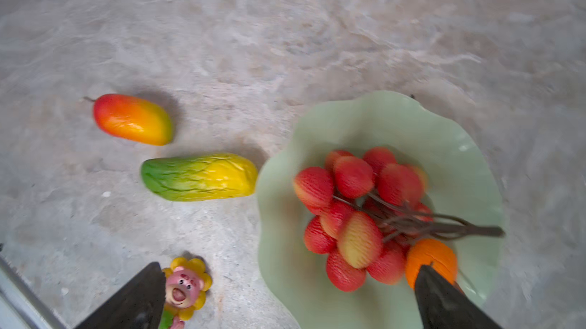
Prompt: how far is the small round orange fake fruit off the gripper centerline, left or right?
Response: Approximately 0.128 m right.

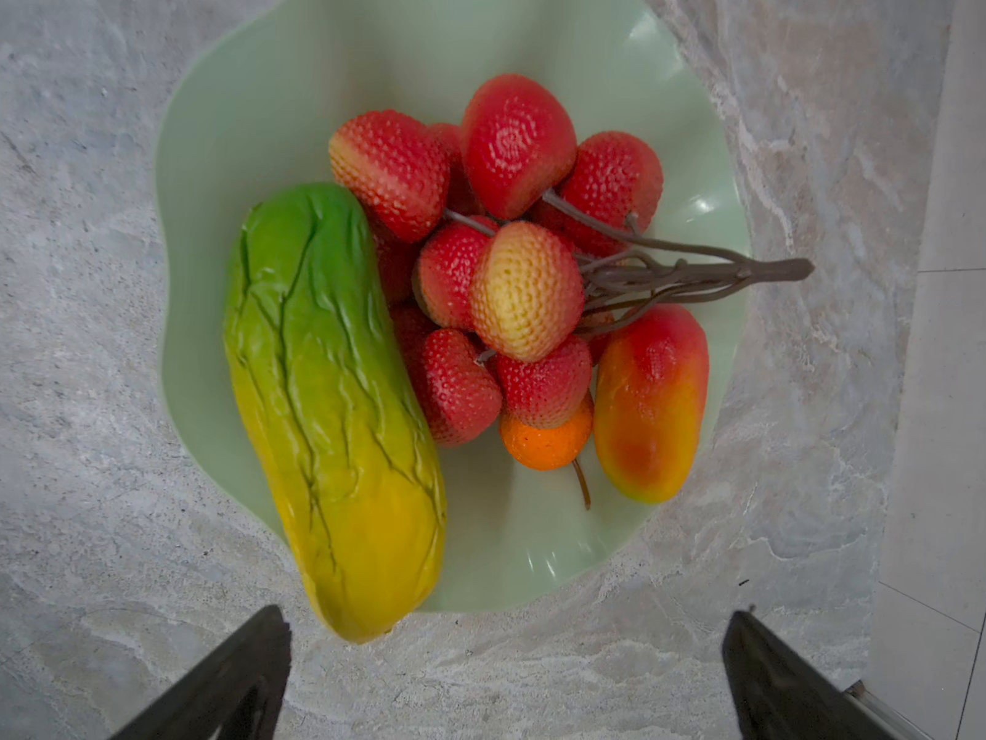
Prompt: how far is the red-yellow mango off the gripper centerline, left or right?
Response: Approximately 0.056 m right.

